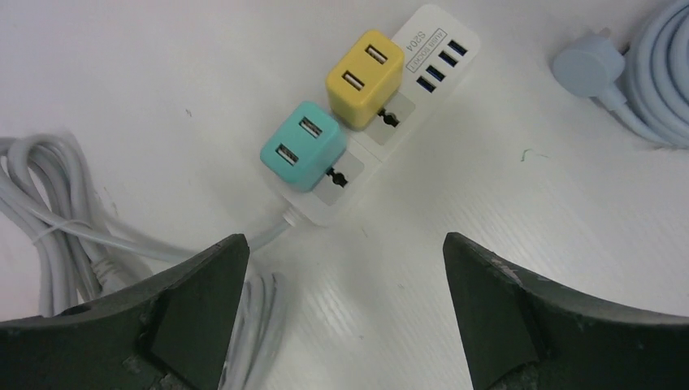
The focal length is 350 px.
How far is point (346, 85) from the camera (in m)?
0.176
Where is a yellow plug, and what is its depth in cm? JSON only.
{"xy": [365, 77], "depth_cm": 17.6}
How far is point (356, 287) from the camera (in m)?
0.241
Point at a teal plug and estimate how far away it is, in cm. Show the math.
Location: (305, 146)
Opposite edges: (280, 176), (331, 117)
Size in the image = √((331 - 280)² + (176 - 117)²) = 78 px
Physical size ≈ 3.9 cm
Depth = focal length × physical size / size in the image = 350 × 3.9 / 78 = 17.5 cm
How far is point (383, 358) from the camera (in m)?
0.235
